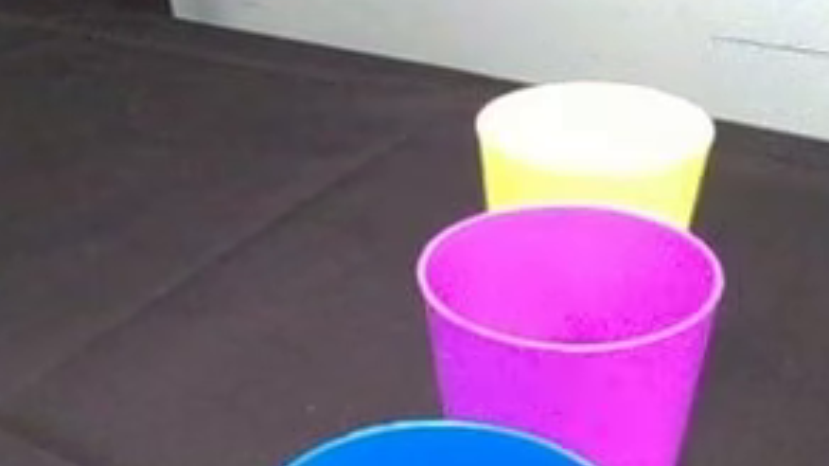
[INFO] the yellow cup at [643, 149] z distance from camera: 12.4 in
